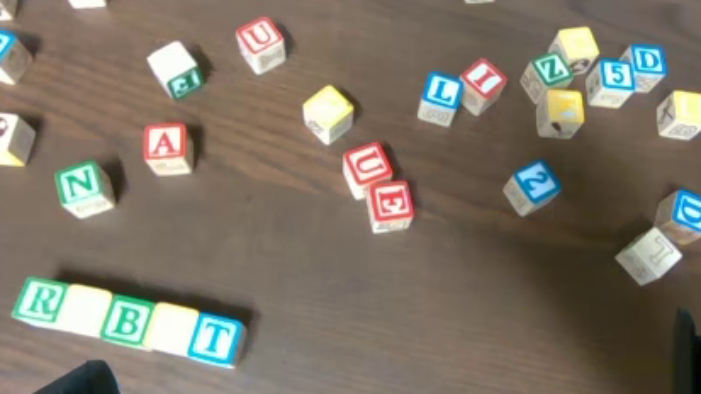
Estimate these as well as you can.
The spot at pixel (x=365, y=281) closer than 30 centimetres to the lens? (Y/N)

N

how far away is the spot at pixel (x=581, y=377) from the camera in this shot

40.3 centimetres

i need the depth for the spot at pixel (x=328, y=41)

50.7 centimetres

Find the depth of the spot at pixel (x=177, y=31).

50.6 centimetres

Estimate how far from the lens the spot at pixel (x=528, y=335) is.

41.4 centimetres

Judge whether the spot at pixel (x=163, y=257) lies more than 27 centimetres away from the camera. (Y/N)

Y

